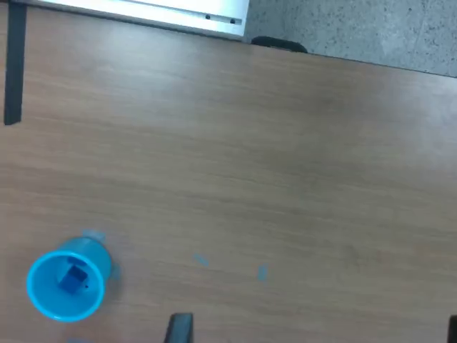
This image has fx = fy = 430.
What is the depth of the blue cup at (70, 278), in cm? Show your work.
True size ≈ 9.7 cm
Edge pixels: (54, 251), (92, 313)
Apparent size = √((92 − 54)² + (313 − 251)²) = 73 px
Distance from the camera = focal length × true size / apparent size = 430 × 9.7 / 73 = 57.1 cm
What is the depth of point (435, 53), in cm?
122.3
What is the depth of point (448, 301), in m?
0.663
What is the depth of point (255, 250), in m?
0.640
